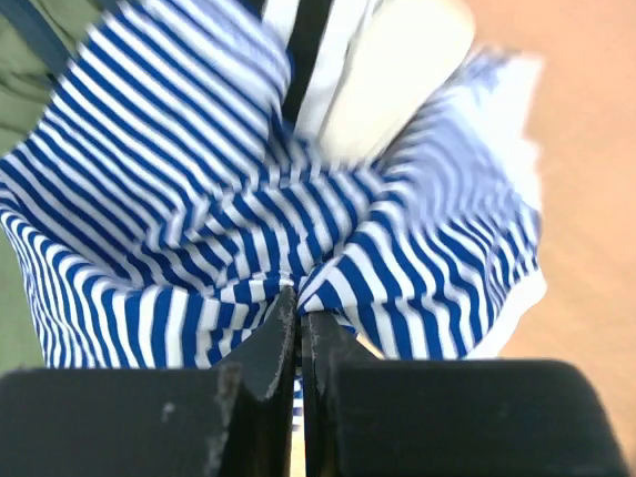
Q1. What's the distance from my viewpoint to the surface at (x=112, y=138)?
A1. It's roughly 8 in from the lens.

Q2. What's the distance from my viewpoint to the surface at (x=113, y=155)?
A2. It's roughly 9 in from the lens.

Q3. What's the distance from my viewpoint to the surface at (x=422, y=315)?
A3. It's roughly 7 in from the lens.

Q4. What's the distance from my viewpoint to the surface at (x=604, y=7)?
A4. It's roughly 11 in from the lens.

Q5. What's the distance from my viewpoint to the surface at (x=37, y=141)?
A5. It's roughly 9 in from the lens.

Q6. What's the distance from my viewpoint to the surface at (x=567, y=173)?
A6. It's roughly 11 in from the lens.

